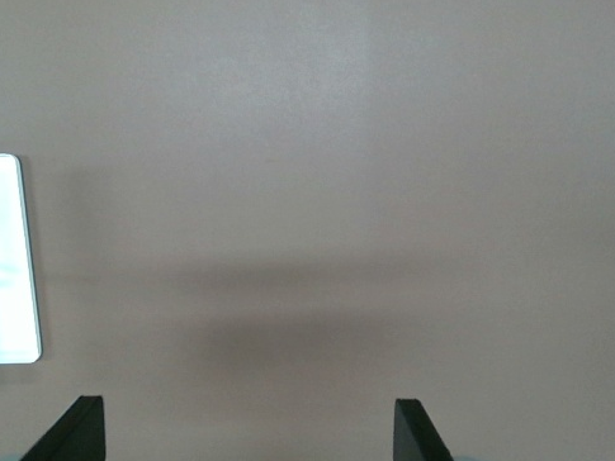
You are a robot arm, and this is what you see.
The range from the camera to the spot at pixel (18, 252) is 53 centimeters.
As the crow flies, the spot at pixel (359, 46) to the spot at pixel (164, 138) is 23 centimeters.
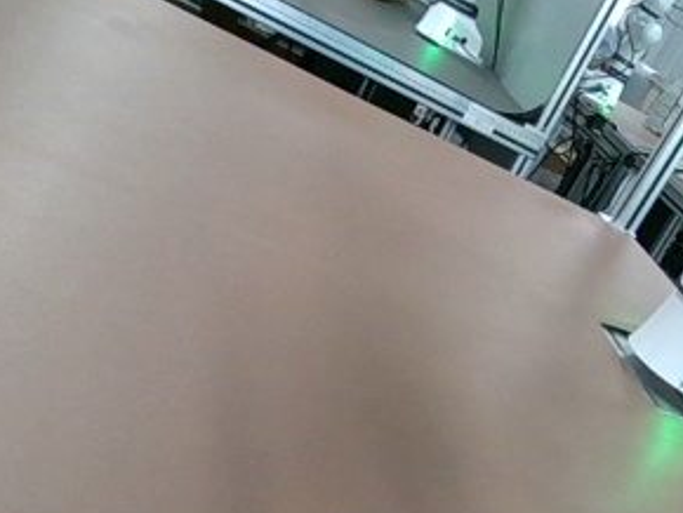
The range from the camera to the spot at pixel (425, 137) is 158 centimeters.
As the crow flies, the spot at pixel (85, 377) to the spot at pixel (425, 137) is 112 centimeters.
